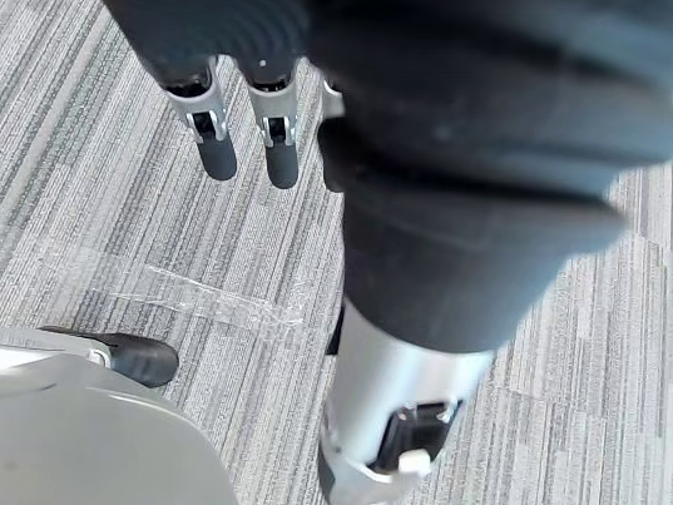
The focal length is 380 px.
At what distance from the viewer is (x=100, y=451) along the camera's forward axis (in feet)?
0.61

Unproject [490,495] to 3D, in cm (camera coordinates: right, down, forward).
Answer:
(27.9, 44.0, 70.3)

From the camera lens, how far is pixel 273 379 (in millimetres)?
592

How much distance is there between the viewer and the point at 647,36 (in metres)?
0.05

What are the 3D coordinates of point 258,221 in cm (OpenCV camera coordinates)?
(-12.6, -5.1, 62.1)

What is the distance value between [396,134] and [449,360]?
0.08 metres

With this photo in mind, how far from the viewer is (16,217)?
50.8 cm

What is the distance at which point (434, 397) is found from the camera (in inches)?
5.32

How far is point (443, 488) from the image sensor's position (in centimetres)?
66.7

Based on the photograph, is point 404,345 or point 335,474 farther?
point 335,474

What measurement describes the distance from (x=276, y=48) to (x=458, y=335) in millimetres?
66

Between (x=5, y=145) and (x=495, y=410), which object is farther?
(x=495, y=410)

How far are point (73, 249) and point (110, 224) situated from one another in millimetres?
58

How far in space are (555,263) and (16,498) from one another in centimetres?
20.5

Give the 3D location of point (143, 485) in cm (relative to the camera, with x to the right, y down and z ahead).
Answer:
(-9.0, 10.9, 17.8)

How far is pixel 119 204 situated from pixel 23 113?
179 millimetres

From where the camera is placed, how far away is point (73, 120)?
549 millimetres

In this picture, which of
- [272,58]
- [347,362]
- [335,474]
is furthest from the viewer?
[335,474]

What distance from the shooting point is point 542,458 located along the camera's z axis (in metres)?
0.77

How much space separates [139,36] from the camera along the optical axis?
0.08 metres

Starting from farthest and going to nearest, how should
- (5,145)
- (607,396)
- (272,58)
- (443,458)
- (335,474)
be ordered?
1. (607,396)
2. (443,458)
3. (5,145)
4. (335,474)
5. (272,58)

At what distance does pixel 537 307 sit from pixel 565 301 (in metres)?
0.09
